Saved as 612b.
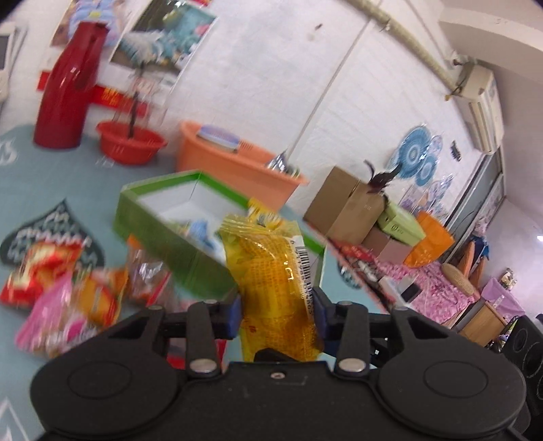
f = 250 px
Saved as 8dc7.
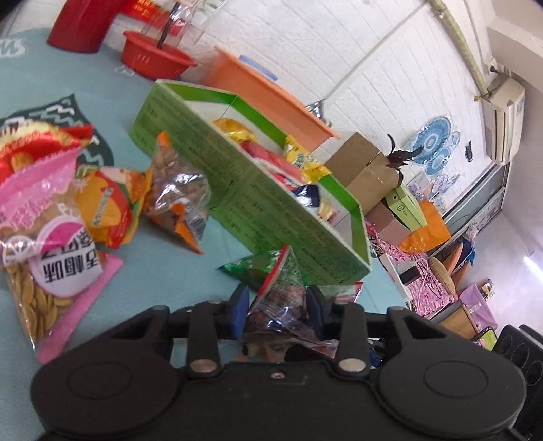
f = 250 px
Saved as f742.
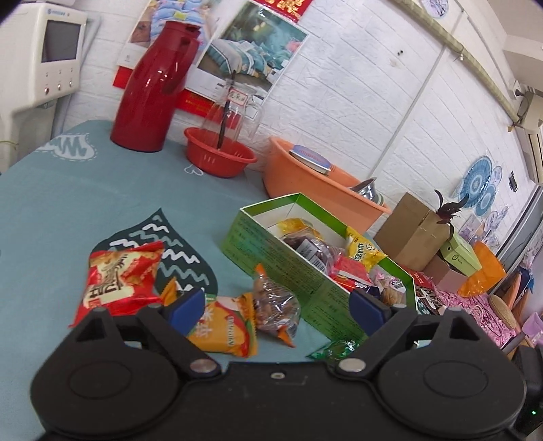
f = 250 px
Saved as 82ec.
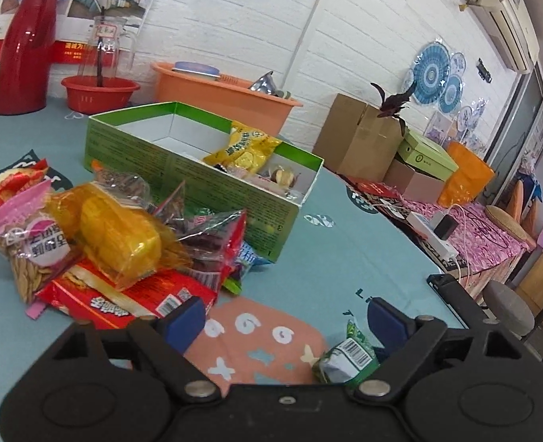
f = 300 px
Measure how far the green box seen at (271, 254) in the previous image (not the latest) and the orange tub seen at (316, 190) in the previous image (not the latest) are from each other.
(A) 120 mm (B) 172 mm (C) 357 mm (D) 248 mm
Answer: (D)
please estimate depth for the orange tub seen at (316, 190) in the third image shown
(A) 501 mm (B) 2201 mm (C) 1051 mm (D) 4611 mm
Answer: (A)
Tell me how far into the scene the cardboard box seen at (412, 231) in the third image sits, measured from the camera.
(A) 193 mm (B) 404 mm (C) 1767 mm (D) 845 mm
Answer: (D)
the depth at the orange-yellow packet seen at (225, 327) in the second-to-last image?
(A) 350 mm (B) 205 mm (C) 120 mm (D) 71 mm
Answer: (B)
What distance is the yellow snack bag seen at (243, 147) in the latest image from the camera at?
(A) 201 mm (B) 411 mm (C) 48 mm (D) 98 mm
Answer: (B)
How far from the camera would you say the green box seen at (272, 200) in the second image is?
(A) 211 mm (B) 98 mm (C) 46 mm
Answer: (A)
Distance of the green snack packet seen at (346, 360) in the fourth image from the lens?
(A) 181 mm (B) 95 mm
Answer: (A)
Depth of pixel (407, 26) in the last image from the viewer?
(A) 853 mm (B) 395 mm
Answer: (A)
